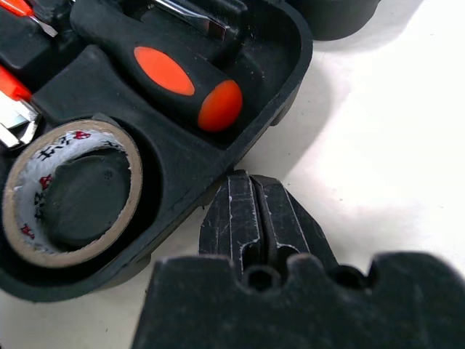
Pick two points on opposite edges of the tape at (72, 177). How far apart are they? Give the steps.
Physical span: about 4.8 cm
Opposite edges: (72, 122), (72, 265)
Apparent span = 265 - 122 = 143 px
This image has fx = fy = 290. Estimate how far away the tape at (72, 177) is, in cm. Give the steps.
Distance = focal length * physical span / apparent span = 290 * 4.8 / 143 = 9.7 cm
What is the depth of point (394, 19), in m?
0.139
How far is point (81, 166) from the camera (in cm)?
10.8
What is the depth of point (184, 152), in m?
0.103
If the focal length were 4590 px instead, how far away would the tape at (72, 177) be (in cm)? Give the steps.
Distance = focal length * physical span / apparent span = 4590 * 4.8 / 143 = 154.1 cm
